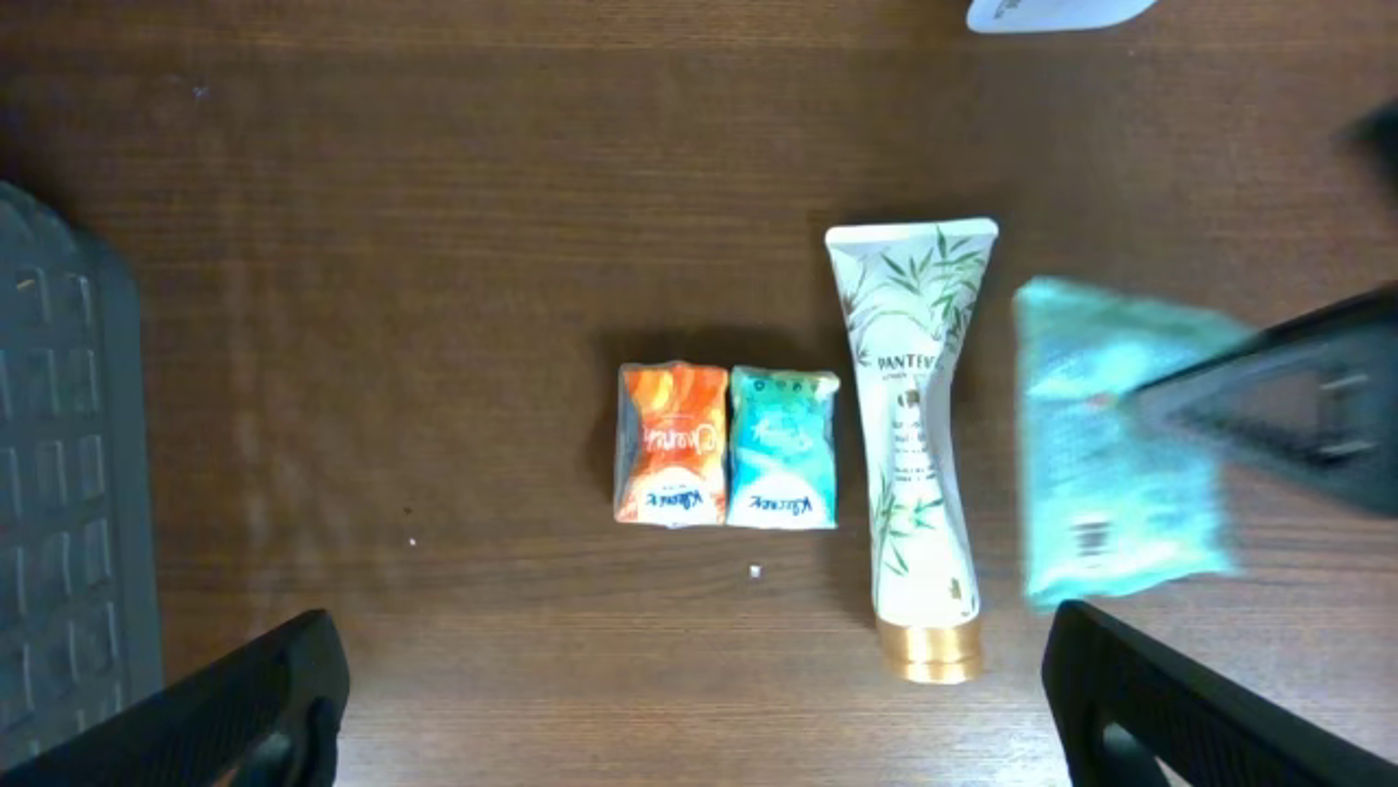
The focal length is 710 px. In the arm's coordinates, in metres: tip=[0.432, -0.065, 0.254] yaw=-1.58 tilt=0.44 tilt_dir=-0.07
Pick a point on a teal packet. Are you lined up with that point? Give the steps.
Teal packet: pixel (783, 401)
Spot straight below the gripper: (685, 459)
Error right in the image ≈ 0.045 m
Error up in the image ≈ 0.027 m
Image right, in the arm's axes = (cos(yaw), sin(yaw)) = (cos(-1.58), sin(-1.58)) = (-0.009, -1.000)
Image up, in the arm's axes = (-sin(yaw), cos(yaw)) = (1.000, -0.009)
Move = error right · image right + error up · image up = 0.045 · (-0.009, -1.000) + 0.027 · (1.000, -0.009) = (0.027, -0.045) m
New position = tip + move = (0.432, -0.065) + (0.027, -0.045) = (0.459, -0.110) m
Length of the move = √(0.027² + (-0.045)²) = 0.052 m
Lined up (within 0.02 m)? 0.052 ≥ 0.02, so no
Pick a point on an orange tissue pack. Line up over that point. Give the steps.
Orange tissue pack: pixel (671, 416)
Spot straight below the gripper: (685, 459)
Error right in the image ≈ -0.006 m
Error up in the image ≈ 0.020 m
Image right, in the arm's axes = (cos(yaw), sin(yaw)) = (cos(-1.58), sin(-1.58)) = (-0.009, -1.000)
Image up, in the arm's axes = (-sin(yaw), cos(yaw)) = (1.000, -0.009)
Move = error right · image right + error up · image up = -0.006 · (-0.009, -1.000) + 0.020 · (1.000, -0.009) = (0.020, 0.006) m
New position = tip + move = (0.432, -0.065) + (0.020, 0.006) = (0.452, -0.059) m
Length of the move = √(0.020² + 0.006²) = 0.021 m
Lined up already (within 0.02 m)? 0.021 ≥ 0.02, so no
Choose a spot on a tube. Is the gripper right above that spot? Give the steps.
Tube: pixel (909, 265)
Spot straight below the gripper: (685, 459)
Error right in the image ≈ 0.101 m
Error up in the image ≈ 0.089 m
Image right, in the arm's axes = (cos(yaw), sin(yaw)) = (cos(-1.58), sin(-1.58)) = (-0.009, -1.000)
Image up, in the arm's axes = (-sin(yaw), cos(yaw)) = (1.000, -0.009)
Move = error right · image right + error up · image up = 0.101 · (-0.009, -1.000) + 0.089 · (1.000, -0.009) = (0.088, -0.102) m
New position = tip + move = (0.432, -0.065) + (0.088, -0.102) = (0.520, -0.167) m
Length of the move = √(0.088² + (-0.102)²) = 0.135 m
Lined up (within 0.02 m)? 0.135 ≥ 0.02, so no
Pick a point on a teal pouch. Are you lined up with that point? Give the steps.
Teal pouch: pixel (1123, 510)
Spot straight below the gripper: (685, 459)
Error right in the image ≈ 0.203 m
Error up in the image ≈ -0.022 m
Image right, in the arm's axes = (cos(yaw), sin(yaw)) = (cos(-1.58), sin(-1.58)) = (-0.009, -1.000)
Image up, in the arm's axes = (-sin(yaw), cos(yaw)) = (1.000, -0.009)
Move = error right · image right + error up · image up = 0.203 · (-0.009, -1.000) + (-0.022) · (1.000, -0.009) = (-0.024, -0.203) m
New position = tip + move = (0.432, -0.065) + (-0.024, -0.203) = (0.408, -0.268) m
Length of the move = √((-0.024)² + (-0.203)²) = 0.204 m
Lined up (within 0.02 m)? 0.204 ≥ 0.02, so no
